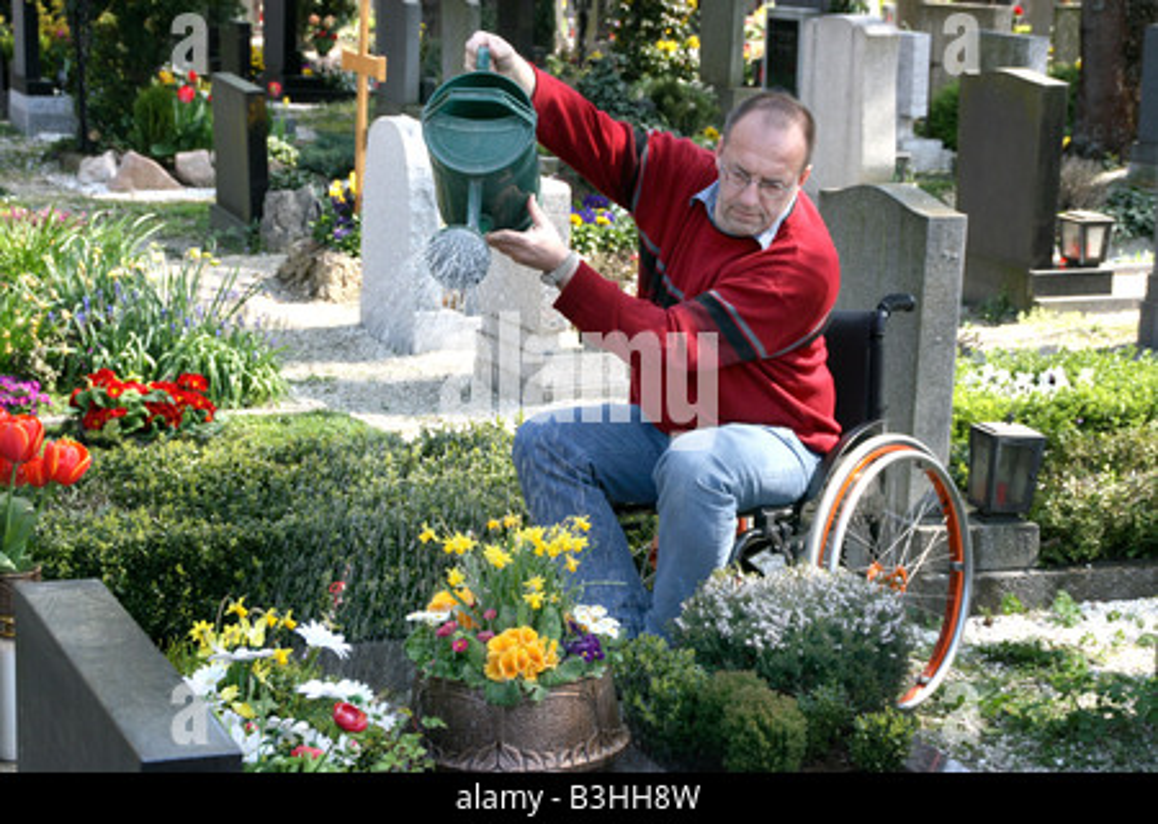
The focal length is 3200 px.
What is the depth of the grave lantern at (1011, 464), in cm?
996.1
